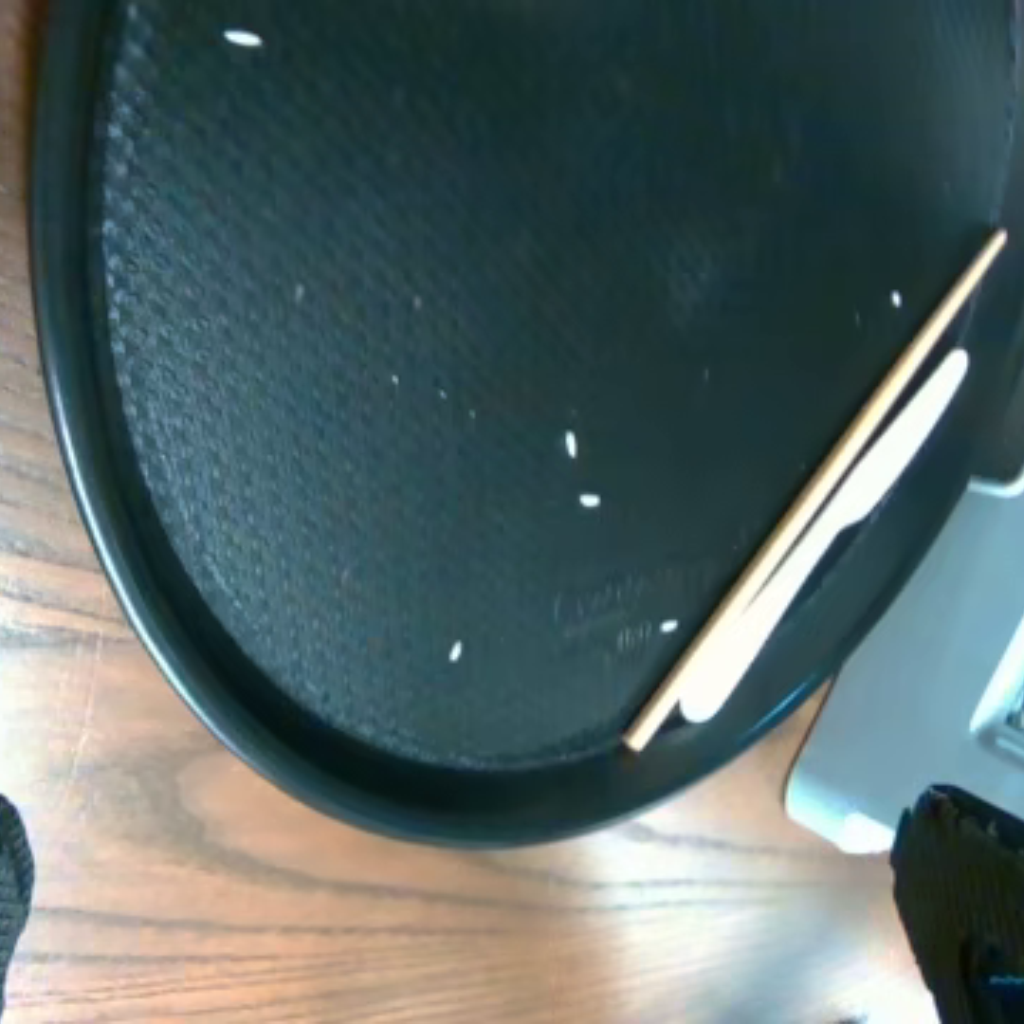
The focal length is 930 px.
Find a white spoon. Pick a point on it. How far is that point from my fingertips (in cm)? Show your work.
Where the fingertips would meet: at (456, 840), depth ≈ 9.5 cm
White spoon: at (877, 470), depth ≈ 35.4 cm
Ahead = object depth − fingertip depth = 35.4 − 9.5 = 25.9 cm
Right of the fingertips ≈ 15.9 cm
Down from the fingertips ≈ -5.0 cm
Total distance = √(ahead² + right² + down²) = √(25.9² + 15.9² + (-5.0)²) = 30.8 cm
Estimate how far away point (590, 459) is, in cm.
26.9
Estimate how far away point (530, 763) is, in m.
0.30
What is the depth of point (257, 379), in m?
0.20
